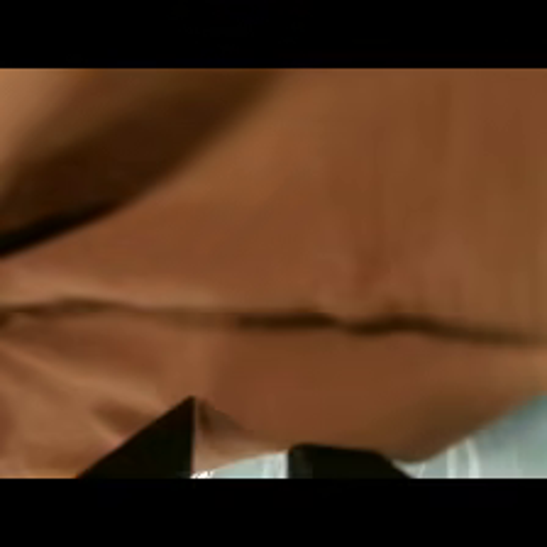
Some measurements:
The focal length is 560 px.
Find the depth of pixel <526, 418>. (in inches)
5.5 in

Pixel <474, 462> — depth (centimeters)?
15.1 cm

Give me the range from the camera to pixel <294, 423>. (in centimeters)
18.1 cm

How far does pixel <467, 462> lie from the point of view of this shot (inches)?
6.0 in

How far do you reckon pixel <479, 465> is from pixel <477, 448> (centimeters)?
0.5 cm

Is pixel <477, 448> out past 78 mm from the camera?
yes

